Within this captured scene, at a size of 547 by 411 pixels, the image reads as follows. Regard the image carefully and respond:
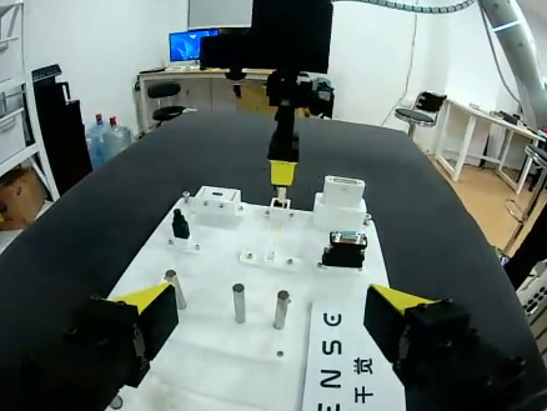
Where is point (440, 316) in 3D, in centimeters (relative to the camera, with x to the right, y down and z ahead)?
(5.2, 3.6, 6.6)

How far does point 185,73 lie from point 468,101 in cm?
297.7

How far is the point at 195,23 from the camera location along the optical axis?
2.646m

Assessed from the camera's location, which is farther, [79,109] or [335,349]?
[79,109]

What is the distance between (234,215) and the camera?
0.310m

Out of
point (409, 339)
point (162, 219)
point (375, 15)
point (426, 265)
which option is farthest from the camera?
point (375, 15)

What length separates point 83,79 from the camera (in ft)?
5.221

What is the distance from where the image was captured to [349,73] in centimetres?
258.0

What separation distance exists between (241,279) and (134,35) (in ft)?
9.495

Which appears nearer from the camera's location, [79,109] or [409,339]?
[409,339]

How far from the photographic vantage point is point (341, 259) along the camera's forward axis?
0.768 feet

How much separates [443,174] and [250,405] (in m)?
2.900

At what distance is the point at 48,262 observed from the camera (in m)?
0.216

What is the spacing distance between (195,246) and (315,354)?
159 millimetres

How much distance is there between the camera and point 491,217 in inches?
67.85

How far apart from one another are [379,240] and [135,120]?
2.843 meters

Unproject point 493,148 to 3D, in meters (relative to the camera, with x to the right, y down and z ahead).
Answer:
(2.836, -0.685, 2.436)

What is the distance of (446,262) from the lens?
0.865ft

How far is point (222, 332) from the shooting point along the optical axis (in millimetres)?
179

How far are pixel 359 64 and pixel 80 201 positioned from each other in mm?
2951

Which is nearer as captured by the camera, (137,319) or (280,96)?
(137,319)

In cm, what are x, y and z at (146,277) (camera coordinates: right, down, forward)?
(-11.8, 6.9, 22.0)

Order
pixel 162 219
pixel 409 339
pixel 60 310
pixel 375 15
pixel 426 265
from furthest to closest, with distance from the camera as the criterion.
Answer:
pixel 375 15 → pixel 162 219 → pixel 426 265 → pixel 60 310 → pixel 409 339
